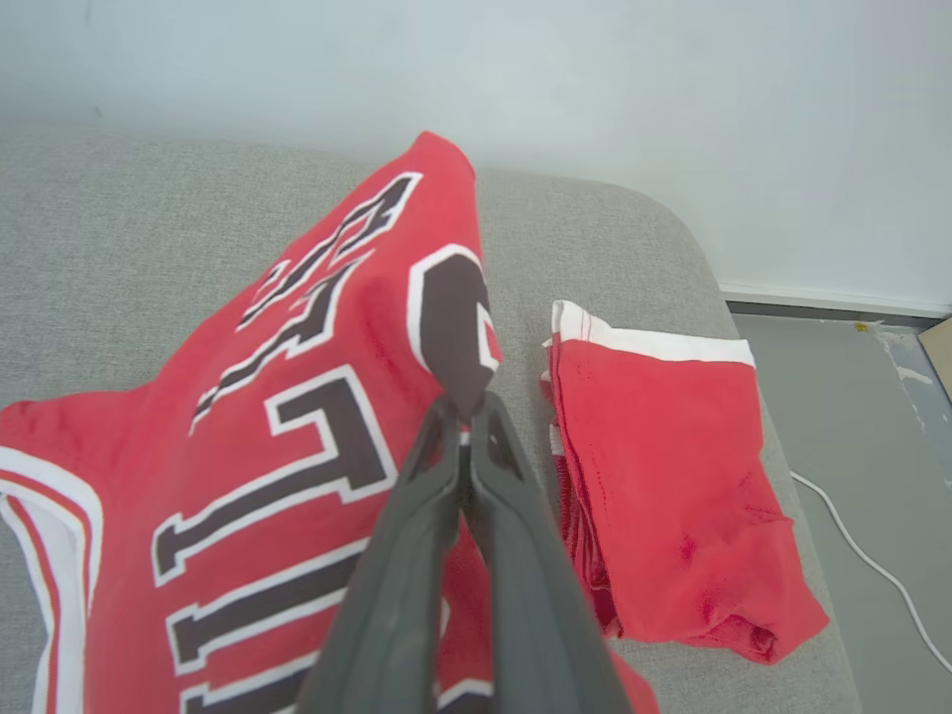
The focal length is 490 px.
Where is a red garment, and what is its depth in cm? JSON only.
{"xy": [678, 538], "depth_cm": 22.0}
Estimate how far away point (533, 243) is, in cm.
34.4
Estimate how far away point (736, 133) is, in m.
0.51
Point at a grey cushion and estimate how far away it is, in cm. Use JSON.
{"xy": [53, 244], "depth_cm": 25.5}
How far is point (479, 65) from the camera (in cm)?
42.9
